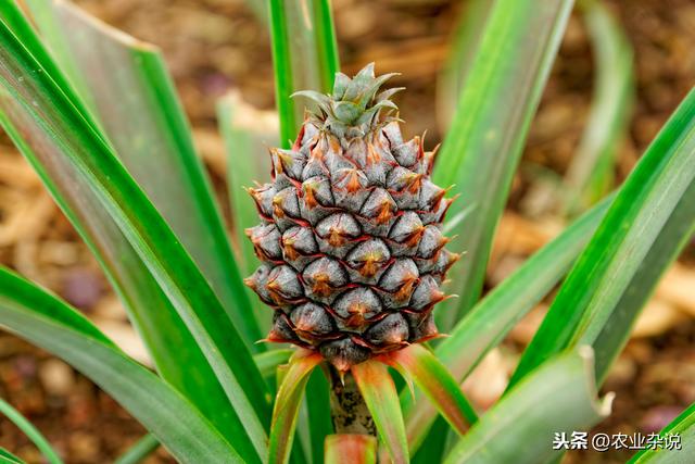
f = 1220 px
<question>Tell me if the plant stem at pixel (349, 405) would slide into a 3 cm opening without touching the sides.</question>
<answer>Yep</answer>
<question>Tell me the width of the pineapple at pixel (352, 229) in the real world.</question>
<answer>9 cm</answer>
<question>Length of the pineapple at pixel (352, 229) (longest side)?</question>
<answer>14 cm</answer>
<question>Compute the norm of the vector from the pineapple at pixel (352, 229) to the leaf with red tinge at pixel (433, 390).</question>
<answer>9 cm</answer>
